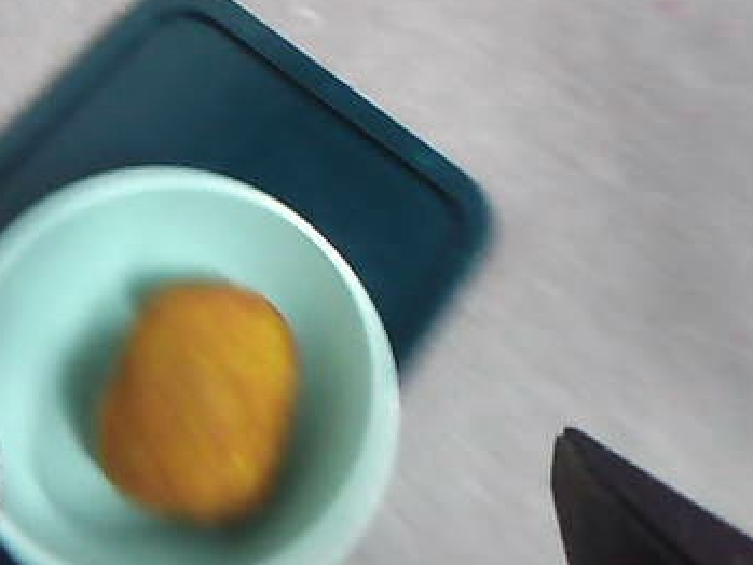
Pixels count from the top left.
Measured from the camera, the plate is 32 centimeters away.
The golden fruit is at a depth of 29 centimeters.
Measured across, the golden fruit comes to 6 centimeters.
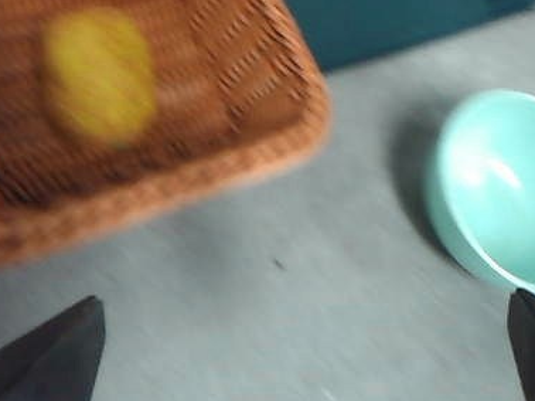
Measured from the camera, the golden fruit is 30 centimeters away.
The mint-green bowl is at a depth of 43 centimeters.
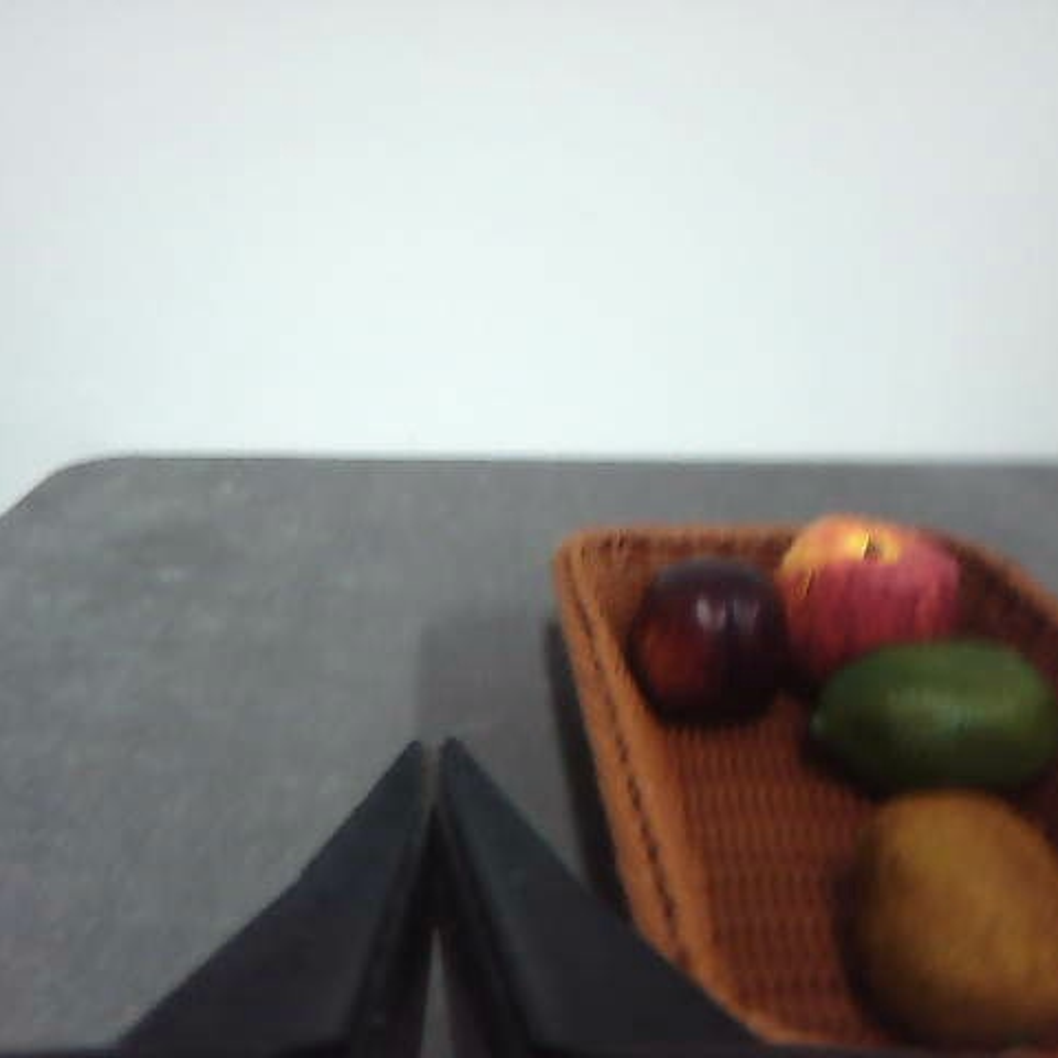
Measured from the camera, the green fruit at (940,710) is 34 centimeters away.
The dark purple fruit at (706,635) is at a depth of 38 centimeters.
